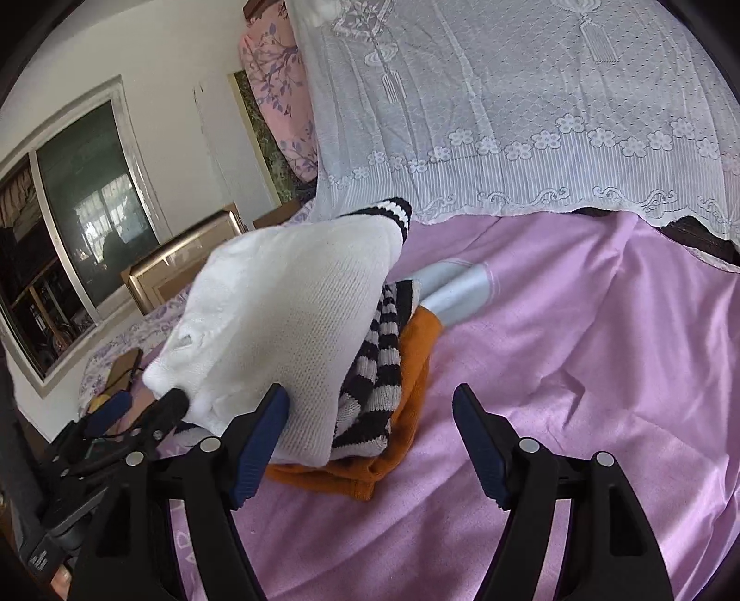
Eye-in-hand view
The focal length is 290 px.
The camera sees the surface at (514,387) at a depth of 20.1 cm.
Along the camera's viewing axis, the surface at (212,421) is 14.0 cm out.
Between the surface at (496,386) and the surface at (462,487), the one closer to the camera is the surface at (462,487).
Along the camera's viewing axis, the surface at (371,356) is 16.7 cm out.
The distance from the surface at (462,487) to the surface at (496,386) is 8.6 cm.
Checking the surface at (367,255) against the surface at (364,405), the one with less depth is the surface at (364,405).
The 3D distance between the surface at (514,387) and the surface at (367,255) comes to 15.1 cm.
